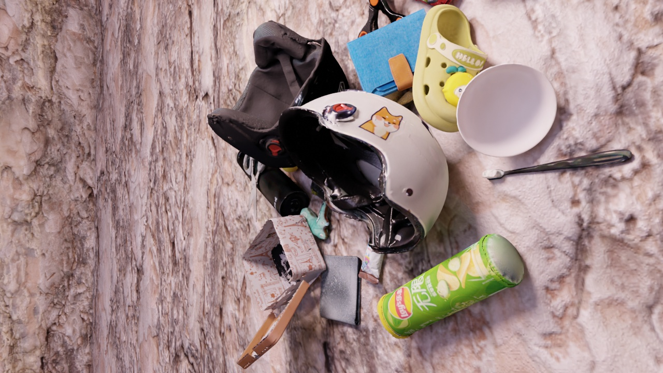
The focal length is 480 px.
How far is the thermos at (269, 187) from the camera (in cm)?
105.4
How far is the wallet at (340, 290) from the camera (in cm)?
87.2
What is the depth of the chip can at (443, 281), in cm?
65.6
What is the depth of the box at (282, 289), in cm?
90.9
